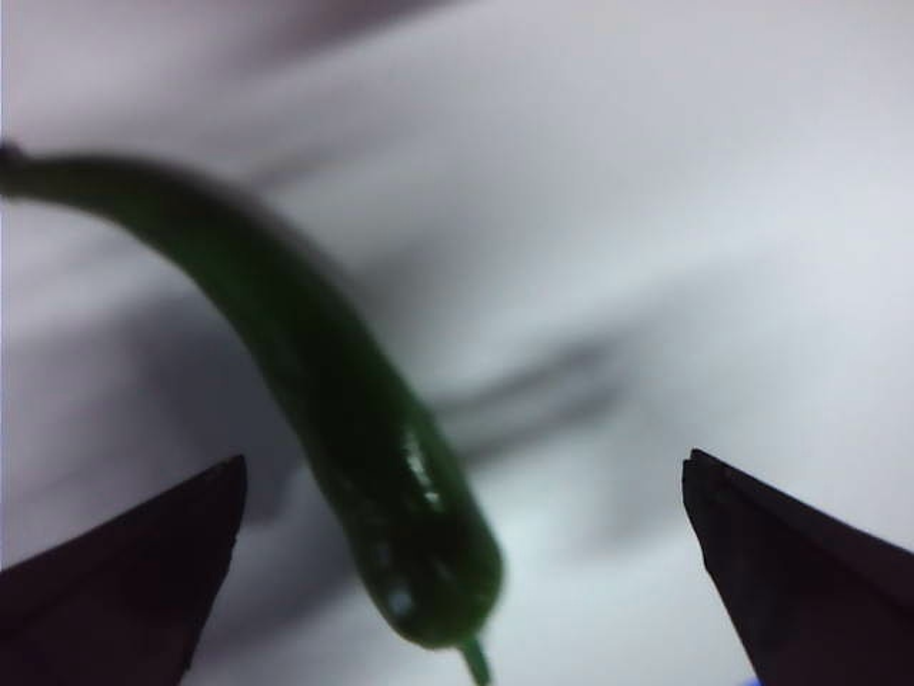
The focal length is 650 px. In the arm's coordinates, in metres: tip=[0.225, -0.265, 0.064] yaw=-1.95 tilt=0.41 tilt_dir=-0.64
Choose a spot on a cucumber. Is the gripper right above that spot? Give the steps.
Cucumber: at (359, 445)
Going straight down, the gripper lands at: (454, 456)
Error right in the image ≈ -0.023 m
Error up in the image ≈ 0.004 m
Image right, in the arm's axes = (cos(yaw), sin(yaw)) = (cos(-1.95), sin(-1.95)) = (-0.370, -0.929)
Image up, in the arm's axes = (-sin(yaw), cos(yaw)) = (0.929, -0.370)
Move = error right · image right + error up · image up = -0.023 · (-0.370, -0.929) + 0.004 · (0.929, -0.370) = (0.012, 0.020) m
Goal = tip + move = (0.225, -0.265) + (0.012, 0.020) = (0.237, -0.245) m
Distance to move = √(0.012² + 0.020²) = 0.023 m
Lined up (within 0.02 m)? 0.023 ≥ 0.02, so no
